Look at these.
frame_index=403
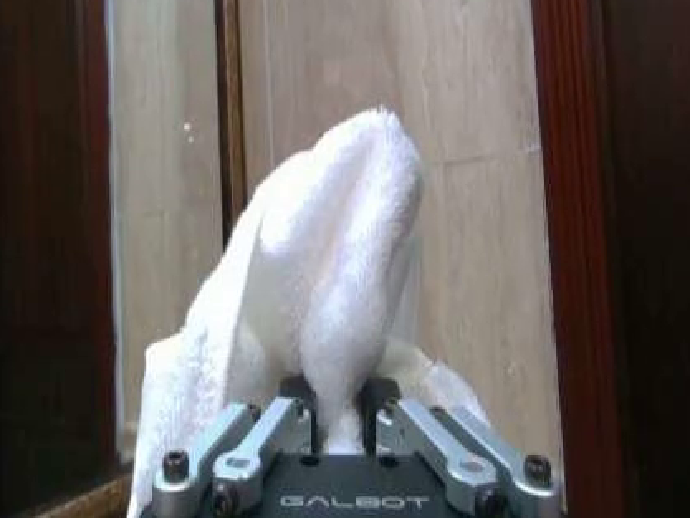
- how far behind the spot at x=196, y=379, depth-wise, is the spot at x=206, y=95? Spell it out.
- sixty-seven centimetres
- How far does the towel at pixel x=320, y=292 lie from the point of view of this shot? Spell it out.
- twenty-two centimetres
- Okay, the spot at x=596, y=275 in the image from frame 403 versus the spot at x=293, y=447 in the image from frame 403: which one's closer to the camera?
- the spot at x=293, y=447 in the image from frame 403
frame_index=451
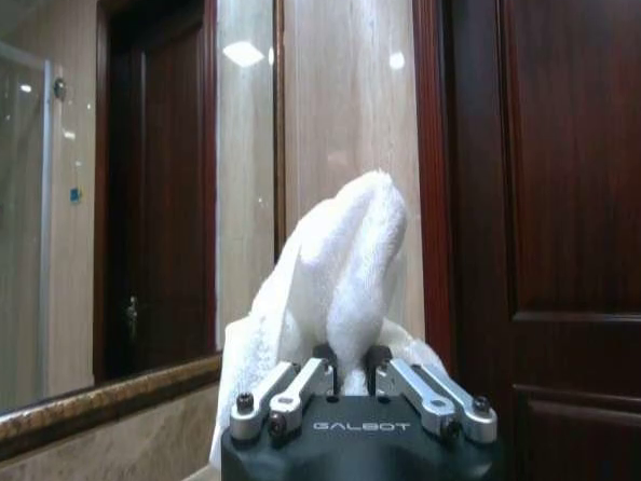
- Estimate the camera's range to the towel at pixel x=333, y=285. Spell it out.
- twenty-two centimetres
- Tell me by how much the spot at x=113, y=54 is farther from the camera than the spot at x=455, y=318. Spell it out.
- eighty centimetres
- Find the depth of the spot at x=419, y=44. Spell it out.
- ninety centimetres
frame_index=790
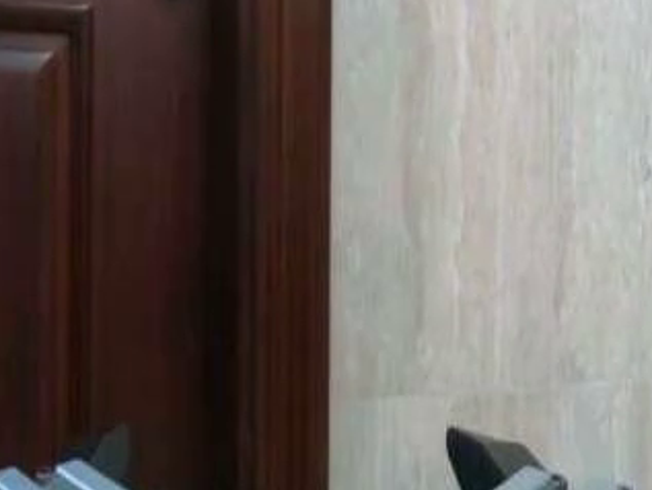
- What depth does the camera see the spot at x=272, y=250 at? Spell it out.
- fifty-five centimetres
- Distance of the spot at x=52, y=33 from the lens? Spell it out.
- fifty-nine centimetres
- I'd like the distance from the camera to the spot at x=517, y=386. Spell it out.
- sixty-five centimetres
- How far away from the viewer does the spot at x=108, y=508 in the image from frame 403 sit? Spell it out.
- fifty centimetres
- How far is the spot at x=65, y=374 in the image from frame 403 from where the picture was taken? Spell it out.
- one hundred sixteen centimetres
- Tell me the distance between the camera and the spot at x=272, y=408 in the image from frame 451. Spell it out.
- fifteen centimetres
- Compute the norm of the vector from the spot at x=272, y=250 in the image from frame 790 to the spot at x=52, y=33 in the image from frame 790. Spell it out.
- twenty-six centimetres
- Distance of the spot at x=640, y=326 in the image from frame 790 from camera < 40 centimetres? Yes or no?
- no
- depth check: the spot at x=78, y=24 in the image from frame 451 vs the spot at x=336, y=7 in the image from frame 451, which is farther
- the spot at x=78, y=24 in the image from frame 451
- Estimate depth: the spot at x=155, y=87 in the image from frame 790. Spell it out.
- sixty-two centimetres
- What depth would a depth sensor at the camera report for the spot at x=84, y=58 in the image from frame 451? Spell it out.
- one hundred seventy-four centimetres
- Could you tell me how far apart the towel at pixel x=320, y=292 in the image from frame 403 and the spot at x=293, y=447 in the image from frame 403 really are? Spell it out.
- five centimetres
